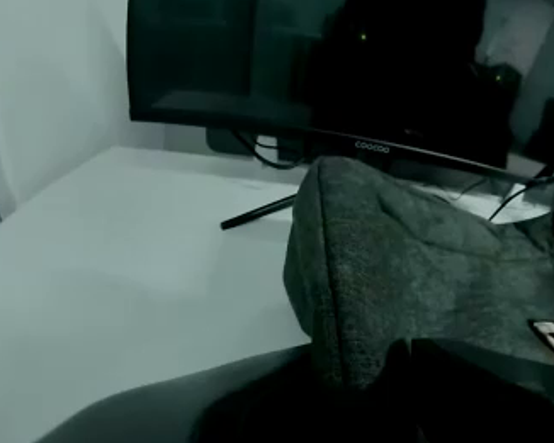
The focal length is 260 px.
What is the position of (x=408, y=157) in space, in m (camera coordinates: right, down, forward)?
(0.163, -0.085, 0.290)

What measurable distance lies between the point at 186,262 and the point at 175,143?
33.9 centimetres

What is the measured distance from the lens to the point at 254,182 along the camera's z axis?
1.374 ft

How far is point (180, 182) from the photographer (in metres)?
0.41

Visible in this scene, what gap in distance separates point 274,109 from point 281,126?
21mm

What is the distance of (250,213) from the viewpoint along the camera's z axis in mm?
333

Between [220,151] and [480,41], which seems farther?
[220,151]

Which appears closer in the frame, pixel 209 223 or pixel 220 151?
pixel 209 223

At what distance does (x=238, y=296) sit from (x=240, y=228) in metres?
0.10

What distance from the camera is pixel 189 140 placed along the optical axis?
1.669ft

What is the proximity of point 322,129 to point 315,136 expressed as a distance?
0.48 inches

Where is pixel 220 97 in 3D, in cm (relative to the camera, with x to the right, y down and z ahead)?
(-7.0, -13.7, 28.6)

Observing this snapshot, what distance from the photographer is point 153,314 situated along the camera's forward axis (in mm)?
224

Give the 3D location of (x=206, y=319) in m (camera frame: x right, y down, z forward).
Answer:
(-0.062, 0.082, 0.221)

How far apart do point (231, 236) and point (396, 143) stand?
0.741ft

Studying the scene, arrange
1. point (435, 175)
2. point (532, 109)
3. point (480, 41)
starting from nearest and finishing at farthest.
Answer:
point (480, 41), point (532, 109), point (435, 175)

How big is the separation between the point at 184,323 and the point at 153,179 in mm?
276

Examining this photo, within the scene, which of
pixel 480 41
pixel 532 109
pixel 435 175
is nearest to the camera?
pixel 480 41

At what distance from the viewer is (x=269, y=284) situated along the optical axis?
0.823 ft

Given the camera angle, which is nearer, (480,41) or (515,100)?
(480,41)

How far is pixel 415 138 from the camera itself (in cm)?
26.9

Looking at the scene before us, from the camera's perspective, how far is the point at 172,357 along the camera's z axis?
19.2 centimetres

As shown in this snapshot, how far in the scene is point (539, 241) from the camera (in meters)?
0.18
